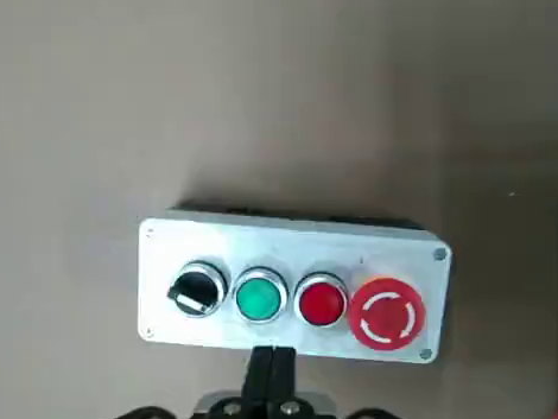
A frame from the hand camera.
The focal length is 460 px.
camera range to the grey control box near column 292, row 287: 249 millimeters
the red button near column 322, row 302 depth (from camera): 239 millimeters
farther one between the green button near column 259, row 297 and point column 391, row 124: point column 391, row 124
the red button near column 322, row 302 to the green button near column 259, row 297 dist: 33 millimeters
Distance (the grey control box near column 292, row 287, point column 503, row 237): 159 millimeters
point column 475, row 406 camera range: 325 millimeters
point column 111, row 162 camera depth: 314 millimeters
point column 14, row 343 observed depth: 338 millimeters
